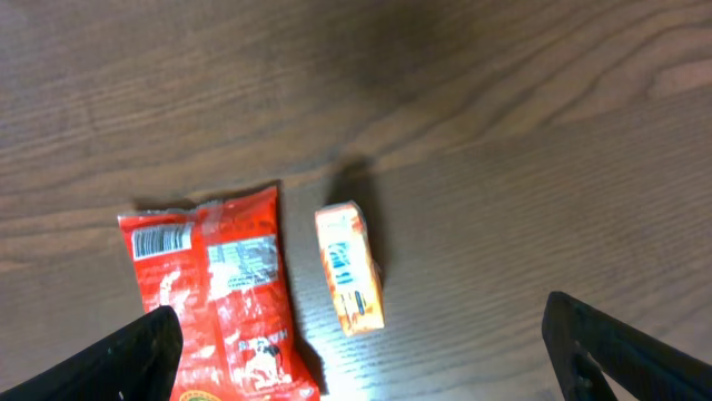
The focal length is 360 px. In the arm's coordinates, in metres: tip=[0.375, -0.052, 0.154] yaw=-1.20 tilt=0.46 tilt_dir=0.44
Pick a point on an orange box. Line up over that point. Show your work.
Orange box: at (349, 266)
Going straight down, the gripper lands at: (360, 265)
Error right in the picture ≈ -0.006 m
Error up in the picture ≈ -0.001 m
Picture right, in the arm's axes = (cos(yaw), sin(yaw)) = (cos(-1.20), sin(-1.20)) = (0.362, -0.932)
Picture up, in the arm's axes = (-sin(yaw), cos(yaw)) = (0.932, 0.362)
Move = error right × picture right + error up × picture up = -0.006 × (0.362, -0.932) + (-0.001) × (0.932, 0.362) = (-0.003, 0.005) m
Goal = tip + move = (0.375, -0.052) + (-0.003, 0.005) = (0.372, -0.047) m
Length of the move = √((-0.003)² + 0.005²) = 0.006 m
Lined up before the move (within 0.02 m)? 0.006 < 0.02, so yes
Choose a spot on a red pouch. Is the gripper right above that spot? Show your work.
Red pouch: at (204, 251)
Going straight down, the gripper lands at: (360, 265)
Error right in the picture ≈ -0.100 m
Error up in the picture ≈ 0.006 m
Picture right, in the arm's axes = (cos(yaw), sin(yaw)) = (cos(-1.20), sin(-1.20)) = (0.362, -0.932)
Picture up, in the arm's axes = (-sin(yaw), cos(yaw)) = (0.932, 0.362)
Move = error right × picture right + error up × picture up = -0.100 × (0.362, -0.932) + 0.006 × (0.932, 0.362) = (-0.031, 0.095) m
Goal = tip + move = (0.375, -0.052) + (-0.031, 0.095) = (0.344, 0.043) m
Length of the move = √((-0.031)² + 0.095²) = 0.100 m
Lined up (within 0.02 m)? 0.100 ≥ 0.02, so no
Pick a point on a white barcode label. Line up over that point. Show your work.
White barcode label: at (159, 240)
Going straight down, the gripper lands at: (360, 265)
Error right in the picture ≈ -0.131 m
Error up in the picture ≈ 0.012 m
Picture right, in the arm's axes = (cos(yaw), sin(yaw)) = (cos(-1.20), sin(-1.20)) = (0.362, -0.932)
Picture up, in the arm's axes = (-sin(yaw), cos(yaw)) = (0.932, 0.362)
Move = error right × picture right + error up × picture up = -0.131 × (0.362, -0.932) + 0.012 × (0.932, 0.362) = (-0.036, 0.126) m
Goal = tip + move = (0.375, -0.052) + (-0.036, 0.126) = (0.339, 0.074) m
Length of the move = √((-0.036)² + 0.126²) = 0.131 m
Lined up before the move (within 0.02 m)? 0.131 ≥ 0.02, so no
